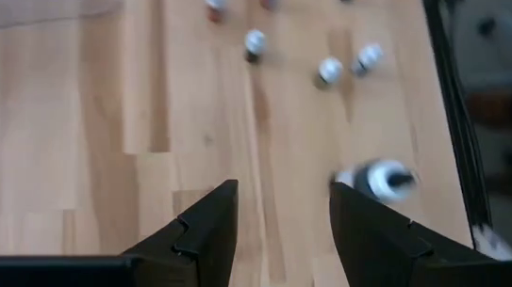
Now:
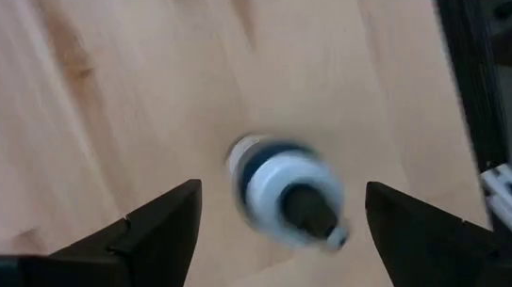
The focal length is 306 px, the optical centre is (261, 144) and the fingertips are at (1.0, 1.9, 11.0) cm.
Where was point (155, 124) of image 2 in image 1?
[292, 151]
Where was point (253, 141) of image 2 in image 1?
[342, 172]
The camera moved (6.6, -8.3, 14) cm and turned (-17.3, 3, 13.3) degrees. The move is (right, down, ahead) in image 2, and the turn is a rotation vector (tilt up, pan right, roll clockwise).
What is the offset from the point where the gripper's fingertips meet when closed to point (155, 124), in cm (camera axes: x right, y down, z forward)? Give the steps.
Match in image 1: (292, 151)
Lens distortion: small
Corrected for the turn = (292, 151) rotated by (17.3, -3, -13.3) degrees = (267, 51)
Disparity in x = 267 - 155 = 112 px
Pixels from centre = 267 - 261 = 6 px
Depth = (focal length · move right - pixels from centre · move ahead) / disparity = (306 · 6.6 - 6 · 14) / 112 = (2019.6 - 84) / 112 = 1935.6 / 112 = 17.3 cm
Right of the camera = (x - centre x) · depth / focal length = (155 - 261) · 17.3 / 306 = -6.0 cm
Down from the camera = (y - centre y) · depth / focal length = (124 - 144) · 17.3 / 306 = -1.1 cm
From the fingertips = (right, down, depth) - fingertips = (-6.0, -1.1, 17.3) - (1.0, 1.9, 11.0) = (-7.0, -3.0, 6.3) cm
Would closing now pinch that exact spot? no
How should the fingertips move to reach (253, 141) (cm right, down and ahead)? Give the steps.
Match in image 1: (342, 172)
Lens distortion: small
Corrected for the turn = (342, 172) rotated by (17.3, -3, -13.3) degrees = (320, 62)
Disparity in y = 62 - 141 = -79 px
Pixels from centre = 62 - 144 = -82 px
Depth = (focal length · move down - pixels from centre · move ahead) / disparity = (306 · (-8.3) - (-82) · 14) / (-79) = (-2539.8 - (-1148)) / (-79) = -1391.8 / (-79) = 17.6 cm
Right of the camera = (x - centre x) · depth / focal length = (253 - 261) · 17.6 / 306 = -0.5 cm
Down from the camera = (y - centre y) · depth / focal length = (141 - 144) · 17.6 / 306 = -0.2 cm
From the fingertips = (right, down, depth) - fingertips = (-0.5, -0.2, 17.6) - (1.0, 1.9, 11.0) = (-1.5, -2.1, 6.6) cm
Would closing now pinch that exact spot? no
